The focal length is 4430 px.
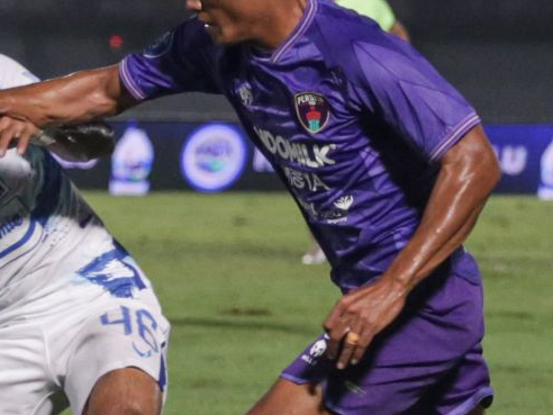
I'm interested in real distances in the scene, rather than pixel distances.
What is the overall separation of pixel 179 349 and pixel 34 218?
46.3 ft

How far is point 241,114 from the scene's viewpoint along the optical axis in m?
10.2

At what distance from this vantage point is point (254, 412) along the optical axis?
392 inches

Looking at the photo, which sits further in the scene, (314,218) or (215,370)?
(215,370)

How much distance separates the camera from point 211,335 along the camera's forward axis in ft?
88.8

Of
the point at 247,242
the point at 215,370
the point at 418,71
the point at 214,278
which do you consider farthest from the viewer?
the point at 247,242

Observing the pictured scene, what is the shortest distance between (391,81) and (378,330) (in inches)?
22.1

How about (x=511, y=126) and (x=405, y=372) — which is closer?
(x=405, y=372)

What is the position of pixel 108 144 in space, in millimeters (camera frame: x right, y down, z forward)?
(-438, -164, 11553)

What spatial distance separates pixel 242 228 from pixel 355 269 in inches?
1405

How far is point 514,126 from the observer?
180ft

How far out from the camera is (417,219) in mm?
9921

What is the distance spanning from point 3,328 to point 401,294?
2317 millimetres

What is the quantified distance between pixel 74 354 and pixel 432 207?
6.57 ft

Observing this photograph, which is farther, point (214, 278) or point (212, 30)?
point (214, 278)

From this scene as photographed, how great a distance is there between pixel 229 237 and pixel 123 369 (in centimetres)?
3215

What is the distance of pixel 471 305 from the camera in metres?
10.0

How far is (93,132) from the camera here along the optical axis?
1140 centimetres

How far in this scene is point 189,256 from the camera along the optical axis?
125ft

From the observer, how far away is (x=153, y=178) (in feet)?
182

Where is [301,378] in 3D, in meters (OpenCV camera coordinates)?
(0.06, 0.38, 9.89)

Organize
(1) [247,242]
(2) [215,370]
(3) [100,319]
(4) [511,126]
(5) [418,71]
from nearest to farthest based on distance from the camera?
1. (5) [418,71]
2. (3) [100,319]
3. (2) [215,370]
4. (1) [247,242]
5. (4) [511,126]

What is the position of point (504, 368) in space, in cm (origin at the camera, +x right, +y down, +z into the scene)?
(124, 88, 2417)
